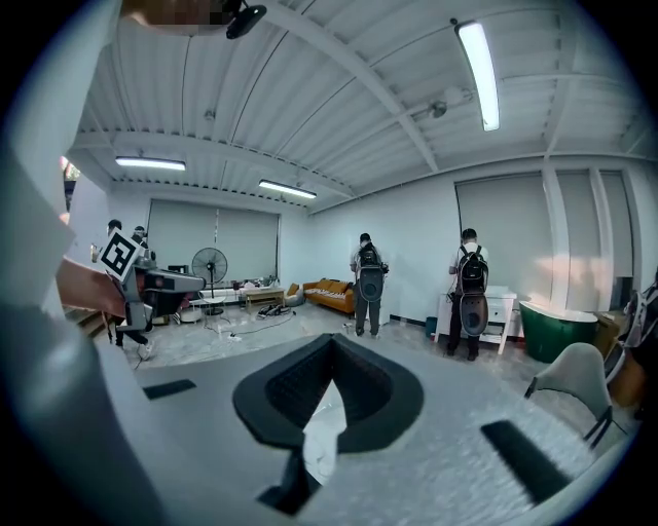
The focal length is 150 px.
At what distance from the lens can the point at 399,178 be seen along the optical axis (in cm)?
276.9

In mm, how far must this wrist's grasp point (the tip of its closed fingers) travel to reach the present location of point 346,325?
2919

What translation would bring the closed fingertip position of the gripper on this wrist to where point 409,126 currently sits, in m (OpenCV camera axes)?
(0.955, -1.619, 1.275)

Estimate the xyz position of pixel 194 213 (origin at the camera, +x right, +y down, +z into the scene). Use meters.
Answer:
(-3.521, -1.207, 3.228)

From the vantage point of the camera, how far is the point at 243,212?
408.2 centimetres

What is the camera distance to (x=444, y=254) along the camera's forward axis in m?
2.352

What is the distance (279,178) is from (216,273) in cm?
262.6

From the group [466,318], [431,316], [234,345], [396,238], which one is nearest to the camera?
[466,318]

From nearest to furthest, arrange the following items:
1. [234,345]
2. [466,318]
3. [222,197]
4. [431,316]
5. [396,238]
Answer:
[466,318] < [234,345] < [431,316] < [396,238] < [222,197]

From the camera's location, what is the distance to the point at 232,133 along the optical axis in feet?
5.276

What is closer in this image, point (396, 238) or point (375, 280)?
point (375, 280)

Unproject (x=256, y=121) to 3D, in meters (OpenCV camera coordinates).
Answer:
(-0.935, -1.768, 1.494)

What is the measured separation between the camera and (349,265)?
402.8 centimetres

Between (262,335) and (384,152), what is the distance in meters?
3.639

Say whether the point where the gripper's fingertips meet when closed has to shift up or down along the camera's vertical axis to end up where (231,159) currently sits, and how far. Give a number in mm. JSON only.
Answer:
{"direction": "up", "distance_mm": 1612}

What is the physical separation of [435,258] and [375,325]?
1594 millimetres

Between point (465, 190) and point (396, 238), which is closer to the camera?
point (465, 190)

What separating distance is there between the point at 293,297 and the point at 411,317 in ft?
9.369

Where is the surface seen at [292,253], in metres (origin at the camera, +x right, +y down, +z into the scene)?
(-1.193, -0.194, 4.931)

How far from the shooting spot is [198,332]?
2054mm

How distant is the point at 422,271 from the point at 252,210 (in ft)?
15.097

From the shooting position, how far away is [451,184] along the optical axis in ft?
7.207

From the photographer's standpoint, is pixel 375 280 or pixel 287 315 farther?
pixel 287 315

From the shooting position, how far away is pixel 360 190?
349.8cm

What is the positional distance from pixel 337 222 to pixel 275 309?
9.307 feet

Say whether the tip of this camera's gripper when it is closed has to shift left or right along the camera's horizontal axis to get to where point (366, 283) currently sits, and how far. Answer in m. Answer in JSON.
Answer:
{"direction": "right", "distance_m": 0.506}

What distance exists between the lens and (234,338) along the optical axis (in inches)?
82.05
